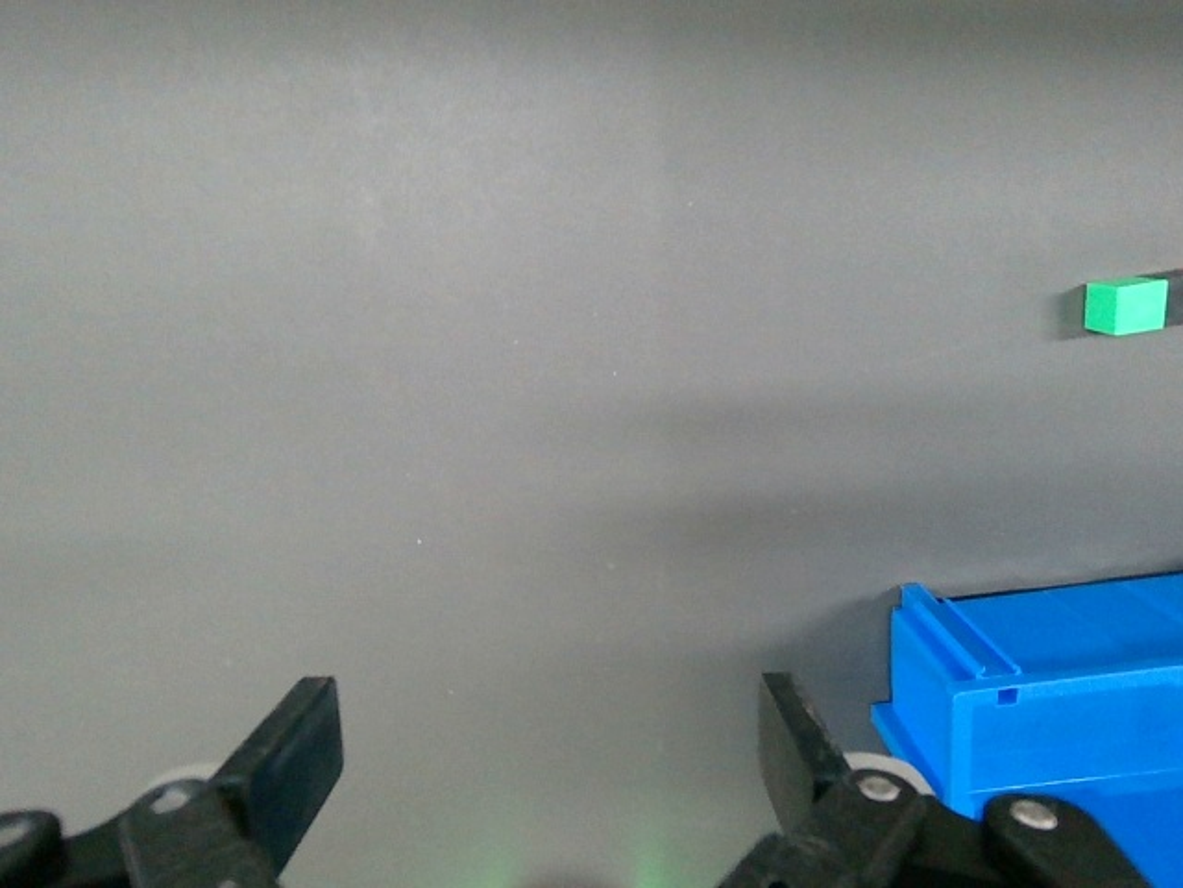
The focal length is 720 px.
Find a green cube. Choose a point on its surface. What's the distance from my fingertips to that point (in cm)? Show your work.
Where the fingertips would meet: pixel (552, 723), depth ≈ 16.4 cm
Green cube: pixel (1122, 306), depth ≈ 51.4 cm
Forward = object depth − fingertip depth = 51.4 − 16.4 = 35.0 cm
Right of the fingertips ≈ 39.1 cm
Down from the fingertips ≈ -16.8 cm
Distance = √(forward² + right² + down²) = √(35.0² + 39.1² + (-16.8)²) = 55.1 cm
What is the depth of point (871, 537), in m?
0.591
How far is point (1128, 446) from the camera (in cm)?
57.2
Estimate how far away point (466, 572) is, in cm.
59.6
